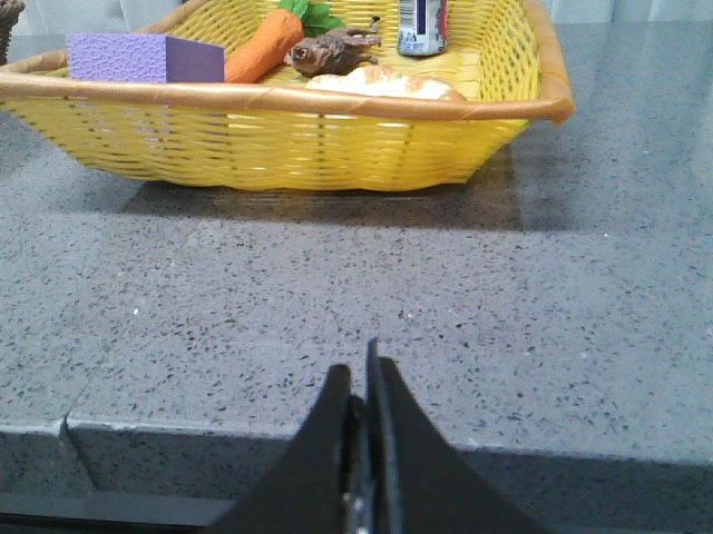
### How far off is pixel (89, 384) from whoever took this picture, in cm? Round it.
Close to 20 centimeters.

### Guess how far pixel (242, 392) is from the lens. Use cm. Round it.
19 centimeters, roughly.

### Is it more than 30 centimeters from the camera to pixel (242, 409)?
No

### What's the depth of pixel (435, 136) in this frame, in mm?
Depth: 246 millimeters.

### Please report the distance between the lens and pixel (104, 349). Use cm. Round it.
About 22 centimeters.

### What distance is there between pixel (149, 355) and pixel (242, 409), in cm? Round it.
roughly 5 centimeters

